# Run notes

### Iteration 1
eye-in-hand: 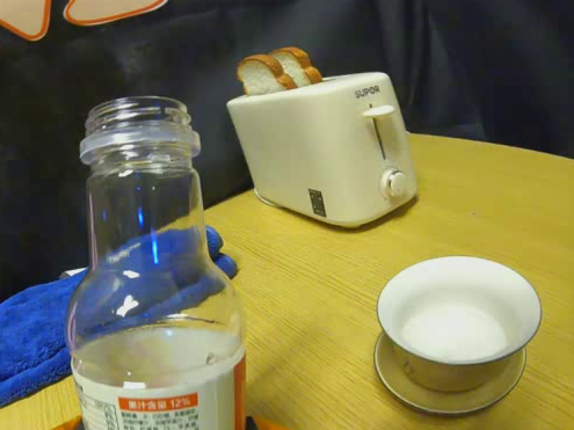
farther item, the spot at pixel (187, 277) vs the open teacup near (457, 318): the open teacup near (457, 318)

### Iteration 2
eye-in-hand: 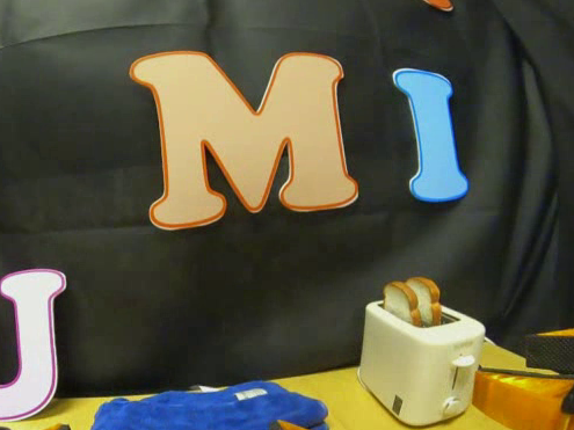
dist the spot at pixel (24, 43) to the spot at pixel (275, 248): 57.7 centimetres
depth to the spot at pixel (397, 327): 50.0 centimetres
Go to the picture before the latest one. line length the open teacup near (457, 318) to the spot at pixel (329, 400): 9.5 centimetres
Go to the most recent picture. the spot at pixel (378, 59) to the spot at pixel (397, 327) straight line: 53.7 centimetres
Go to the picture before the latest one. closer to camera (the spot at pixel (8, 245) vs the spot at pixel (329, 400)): the spot at pixel (329, 400)
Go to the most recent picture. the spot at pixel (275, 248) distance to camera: 60.0 centimetres
